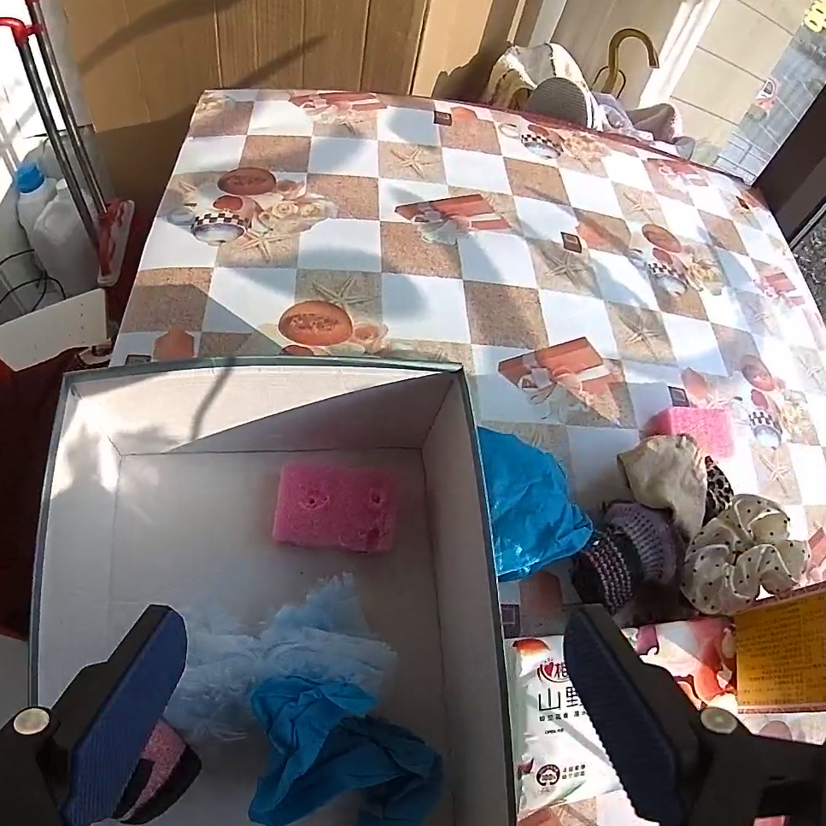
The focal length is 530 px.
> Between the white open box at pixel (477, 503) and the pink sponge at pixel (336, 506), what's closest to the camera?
The white open box.
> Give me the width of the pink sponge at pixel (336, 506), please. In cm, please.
6.9 cm.
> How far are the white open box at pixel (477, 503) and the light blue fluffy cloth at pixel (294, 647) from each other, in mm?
116 mm.
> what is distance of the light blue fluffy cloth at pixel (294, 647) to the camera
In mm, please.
254 mm.
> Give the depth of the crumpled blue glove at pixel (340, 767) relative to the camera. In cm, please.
23.6 cm.
